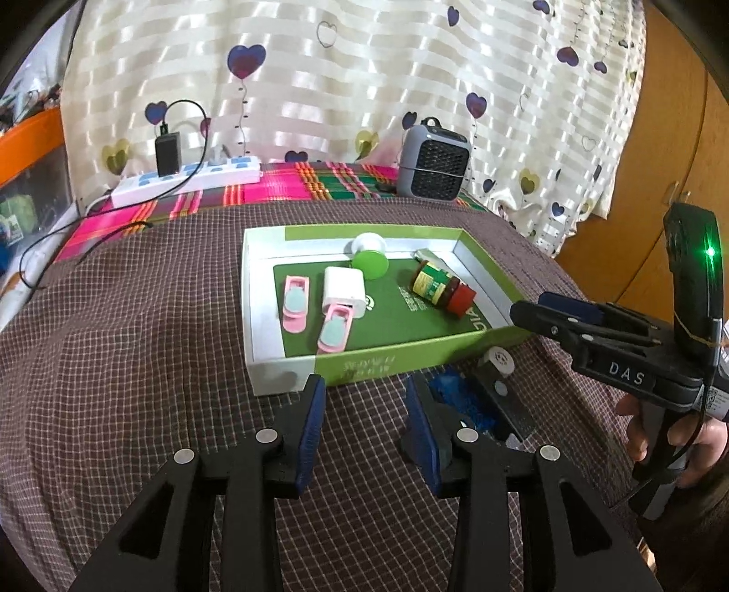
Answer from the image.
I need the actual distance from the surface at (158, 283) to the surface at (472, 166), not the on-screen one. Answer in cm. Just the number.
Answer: 66.9
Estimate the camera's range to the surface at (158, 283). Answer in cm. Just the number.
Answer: 20.3
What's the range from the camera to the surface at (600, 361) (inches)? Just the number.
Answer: 3.9
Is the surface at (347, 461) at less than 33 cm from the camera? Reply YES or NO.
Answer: YES
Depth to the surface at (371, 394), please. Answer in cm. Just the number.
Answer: 17.8
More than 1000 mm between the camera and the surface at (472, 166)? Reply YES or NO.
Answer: NO
